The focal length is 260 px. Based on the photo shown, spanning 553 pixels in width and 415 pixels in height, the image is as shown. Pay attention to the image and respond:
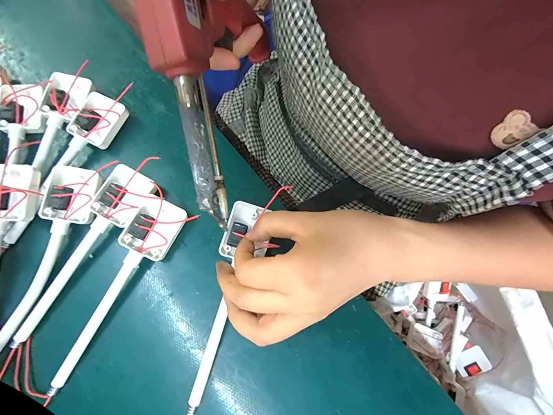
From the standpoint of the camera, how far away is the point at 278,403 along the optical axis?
195mm

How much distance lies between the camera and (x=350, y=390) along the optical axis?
19.8 centimetres

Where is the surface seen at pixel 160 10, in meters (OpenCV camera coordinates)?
(-0.061, -0.104, 0.139)

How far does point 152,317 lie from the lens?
0.697ft

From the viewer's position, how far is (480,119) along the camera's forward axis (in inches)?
5.35

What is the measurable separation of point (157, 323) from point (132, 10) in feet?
2.968

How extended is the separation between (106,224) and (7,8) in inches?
12.93

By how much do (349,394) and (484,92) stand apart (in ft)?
0.699

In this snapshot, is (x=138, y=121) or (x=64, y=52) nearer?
(x=138, y=121)

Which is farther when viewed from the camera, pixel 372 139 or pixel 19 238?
pixel 19 238

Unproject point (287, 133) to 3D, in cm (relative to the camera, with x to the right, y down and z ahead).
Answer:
(1.3, -9.2, 32.9)

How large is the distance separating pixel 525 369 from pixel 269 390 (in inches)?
16.23

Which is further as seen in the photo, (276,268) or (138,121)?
(138,121)

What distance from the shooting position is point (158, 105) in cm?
27.5

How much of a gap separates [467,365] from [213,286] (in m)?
0.435

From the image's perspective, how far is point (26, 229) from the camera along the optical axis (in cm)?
23.0

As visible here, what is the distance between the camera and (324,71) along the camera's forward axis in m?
0.166

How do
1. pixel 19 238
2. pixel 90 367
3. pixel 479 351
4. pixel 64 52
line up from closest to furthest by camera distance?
pixel 90 367, pixel 19 238, pixel 64 52, pixel 479 351

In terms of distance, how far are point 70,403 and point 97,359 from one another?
31 millimetres

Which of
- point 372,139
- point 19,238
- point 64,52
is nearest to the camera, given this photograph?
point 372,139

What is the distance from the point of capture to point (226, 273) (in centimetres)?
19.5

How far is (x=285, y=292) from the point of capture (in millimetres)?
160

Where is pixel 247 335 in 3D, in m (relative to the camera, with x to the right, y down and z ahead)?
(-0.019, 0.085, 0.176)
